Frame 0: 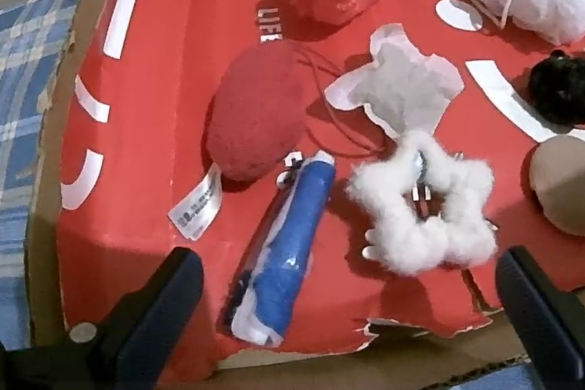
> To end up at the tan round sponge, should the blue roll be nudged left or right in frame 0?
Right.
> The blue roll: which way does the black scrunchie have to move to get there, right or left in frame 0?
Left.
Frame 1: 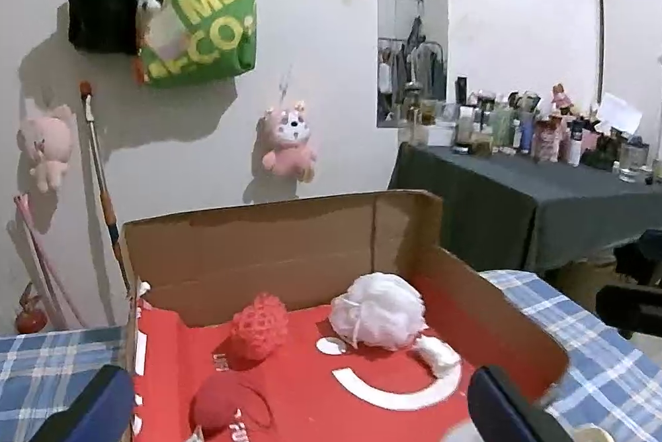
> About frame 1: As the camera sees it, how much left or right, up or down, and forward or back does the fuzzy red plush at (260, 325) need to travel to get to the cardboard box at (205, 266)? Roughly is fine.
Left: 66 mm; up: 54 mm; forward: 57 mm.
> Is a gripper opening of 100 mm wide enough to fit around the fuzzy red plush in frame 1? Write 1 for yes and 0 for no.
1
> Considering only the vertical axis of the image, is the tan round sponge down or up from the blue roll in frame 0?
Up.
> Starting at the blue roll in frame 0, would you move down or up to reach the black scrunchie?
Up.
